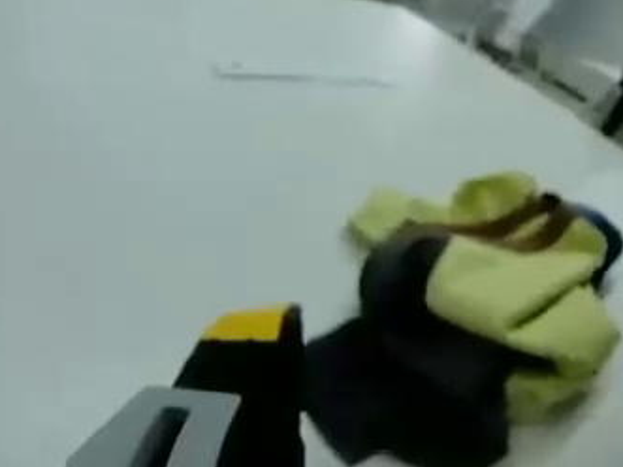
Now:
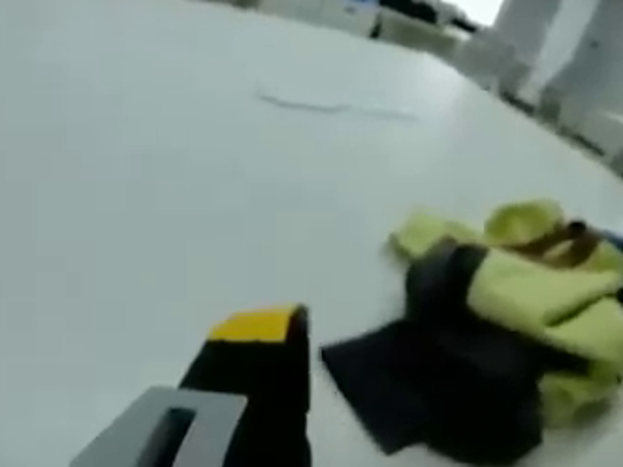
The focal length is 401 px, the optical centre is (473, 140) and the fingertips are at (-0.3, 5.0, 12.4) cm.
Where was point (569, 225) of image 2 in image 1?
[542, 196]
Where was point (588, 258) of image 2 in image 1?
[560, 237]
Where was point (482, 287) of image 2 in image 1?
[442, 284]
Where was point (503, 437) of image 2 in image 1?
[468, 447]
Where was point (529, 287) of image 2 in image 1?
[494, 281]
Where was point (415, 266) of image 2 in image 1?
[372, 256]
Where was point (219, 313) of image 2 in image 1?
[204, 314]
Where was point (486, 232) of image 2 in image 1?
[453, 205]
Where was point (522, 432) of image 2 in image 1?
[488, 439]
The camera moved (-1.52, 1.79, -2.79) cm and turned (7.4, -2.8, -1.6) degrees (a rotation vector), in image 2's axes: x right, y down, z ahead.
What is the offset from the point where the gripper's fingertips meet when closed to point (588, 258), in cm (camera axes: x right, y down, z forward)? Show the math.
Match in image 1: (560, 237)
Lens distortion: too large to triangulate
Depth by eye: about 31.1 cm
Right of the camera: about 9.5 cm
Down from the camera: about 9.8 cm
From the fingertips = (right, down, depth) - fingertips = (9.5, 9.8, 31.1) - (-0.3, 5.0, 12.4) = (9.8, 4.8, 18.7) cm
Would the fingertips close on that exact spot? no
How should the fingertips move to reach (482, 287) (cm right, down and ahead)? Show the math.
Match in image 1: (442, 284)
Lens distortion: small
With the camera's turn undone = (442, 284) rotated by (-7.4, 2.8, 1.6) degrees = (455, 344)
Disparity in y = 344 - 287 = 57 px
Pixels from centre = 344 - 140 = 204 px
Depth = (focal length * move down - pixels from centre * move ahead) / disparity = (401 * 1.79 - 204 * (-2.79)) / 57 = (717.79 - (-569.16)) / 57 = 1286.95 / 57 = 22.6 cm
Right of the camera: about 0.6 cm
Down from the camera: about 8.7 cm
From the fingertips = (right, down, depth) - fingertips = (0.6, 8.7, 22.6) - (-0.3, 5.0, 12.4) = (0.9, 3.7, 10.2) cm
Would the fingertips close on that exact spot? no
